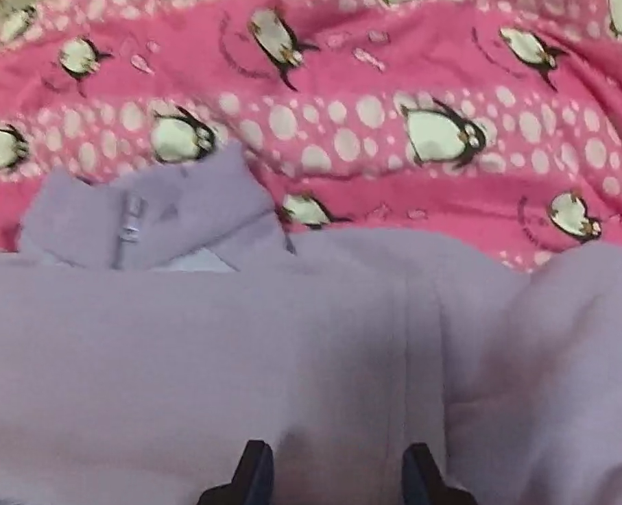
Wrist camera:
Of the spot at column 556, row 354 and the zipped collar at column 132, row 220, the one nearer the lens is the spot at column 556, row 354.
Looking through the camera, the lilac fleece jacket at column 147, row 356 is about 16.7 centimetres away.
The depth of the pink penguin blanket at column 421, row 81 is 26.3 centimetres.
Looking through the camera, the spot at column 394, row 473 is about 12.3 centimetres away.
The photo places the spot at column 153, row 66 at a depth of 28.5 centimetres.
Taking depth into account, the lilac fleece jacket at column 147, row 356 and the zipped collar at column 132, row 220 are 11.3 centimetres apart.
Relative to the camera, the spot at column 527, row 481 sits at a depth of 11.6 centimetres.
